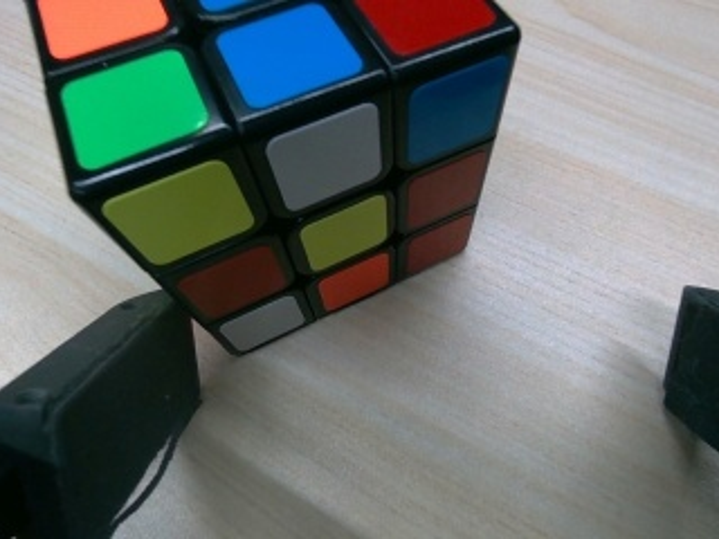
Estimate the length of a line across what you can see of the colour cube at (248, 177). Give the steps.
Physical span ≈ 5.6 cm
Edge pixels: (66, 177), (484, 177)
Apparent span = 484 - 66 = 418 px
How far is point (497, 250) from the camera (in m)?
0.113
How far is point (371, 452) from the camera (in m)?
0.093
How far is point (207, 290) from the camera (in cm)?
6.9
